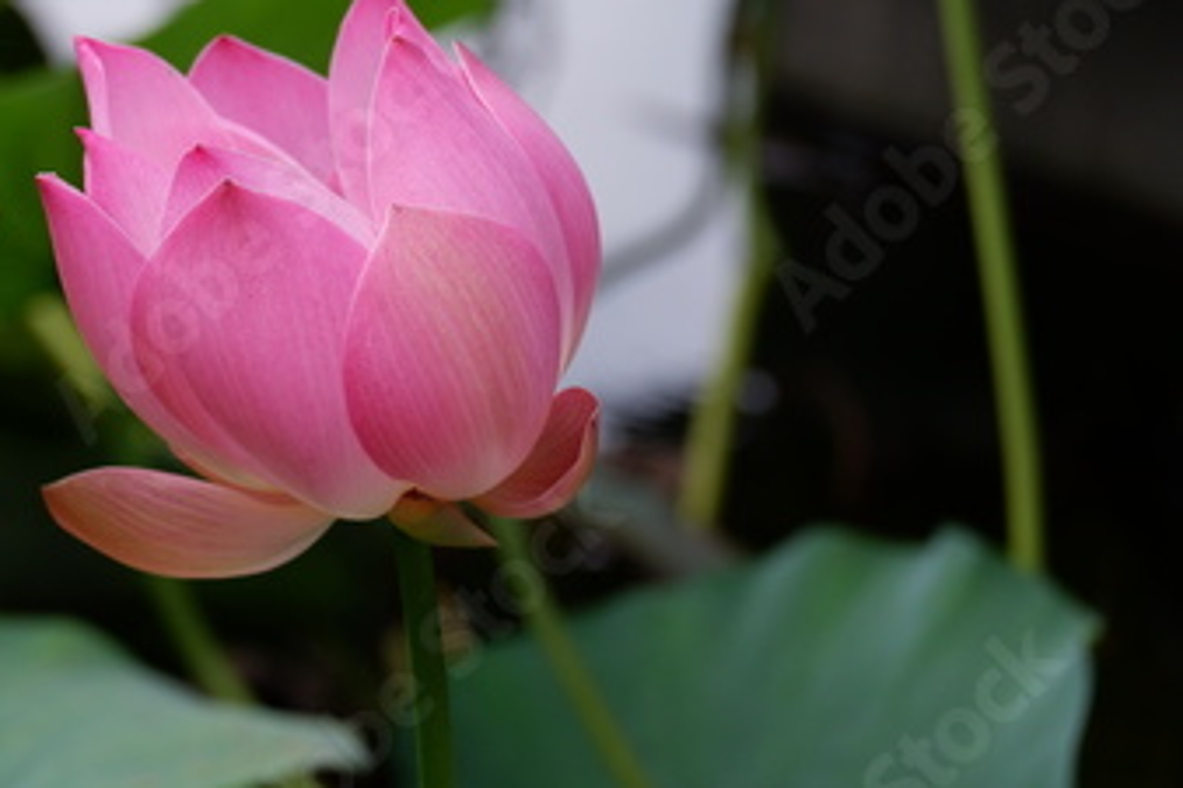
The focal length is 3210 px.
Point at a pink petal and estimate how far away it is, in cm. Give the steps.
Position in the image: (260, 344)
Edge pixels: (204, 201), (330, 513)
Size in the image = sqrt((330 - 204)^2 + (513 - 201)^2) = 336 px
Actual size ≈ 8.2 cm
Distance from the camera = focal length * actual size / size in the image = 3210 * 8.2 / 336 = 78.3 cm
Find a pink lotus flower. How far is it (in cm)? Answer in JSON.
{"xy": [327, 292], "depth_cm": 78.1}
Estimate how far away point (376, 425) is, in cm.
78.4
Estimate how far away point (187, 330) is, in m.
0.777
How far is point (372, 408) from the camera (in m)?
0.782
